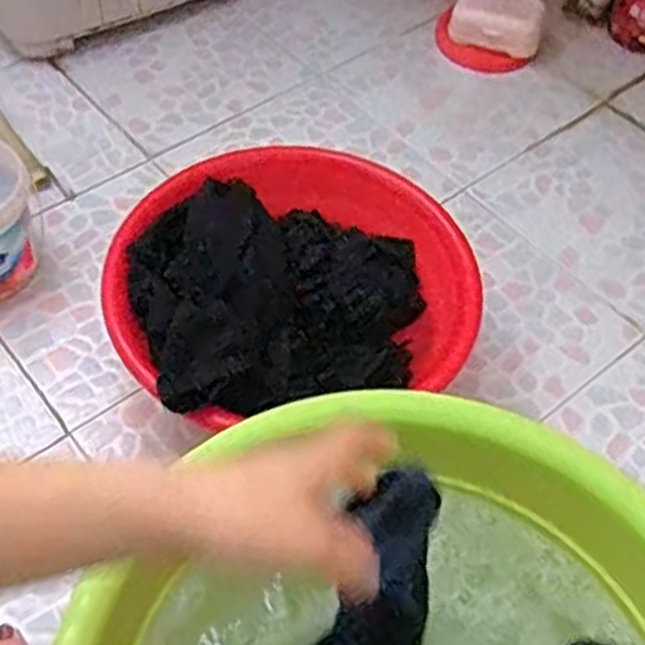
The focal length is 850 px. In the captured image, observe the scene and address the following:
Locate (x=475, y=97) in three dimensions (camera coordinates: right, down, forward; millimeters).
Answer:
(221, -325, 1235)

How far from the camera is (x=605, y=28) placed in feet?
4.331

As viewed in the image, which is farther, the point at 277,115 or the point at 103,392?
the point at 277,115

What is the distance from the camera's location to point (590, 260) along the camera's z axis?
3.487 feet

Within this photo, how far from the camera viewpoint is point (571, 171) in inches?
45.16

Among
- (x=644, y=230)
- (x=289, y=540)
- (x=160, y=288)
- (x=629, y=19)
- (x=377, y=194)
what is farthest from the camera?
(x=629, y=19)

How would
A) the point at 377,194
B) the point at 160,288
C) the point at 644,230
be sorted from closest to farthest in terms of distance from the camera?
1. the point at 160,288
2. the point at 377,194
3. the point at 644,230

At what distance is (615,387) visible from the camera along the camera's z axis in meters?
0.944

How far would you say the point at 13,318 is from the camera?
0.946 meters

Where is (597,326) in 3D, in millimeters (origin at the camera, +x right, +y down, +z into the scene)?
(320, 4, 1009)

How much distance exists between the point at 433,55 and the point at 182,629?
3.059ft

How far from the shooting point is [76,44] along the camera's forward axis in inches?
47.68

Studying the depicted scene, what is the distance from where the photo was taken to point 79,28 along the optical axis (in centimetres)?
119.1

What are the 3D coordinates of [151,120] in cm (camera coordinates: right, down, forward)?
(-23.7, -28.1, 116.3)

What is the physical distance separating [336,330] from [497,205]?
0.357 meters

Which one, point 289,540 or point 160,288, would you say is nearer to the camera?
point 289,540

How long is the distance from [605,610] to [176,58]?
0.918m

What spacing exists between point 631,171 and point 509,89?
0.706 feet

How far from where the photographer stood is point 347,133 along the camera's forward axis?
117.3 cm

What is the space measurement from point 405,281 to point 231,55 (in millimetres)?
509

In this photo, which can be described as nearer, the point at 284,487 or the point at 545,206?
the point at 284,487

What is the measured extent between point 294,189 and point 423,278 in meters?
0.176

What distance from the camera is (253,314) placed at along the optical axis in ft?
2.785
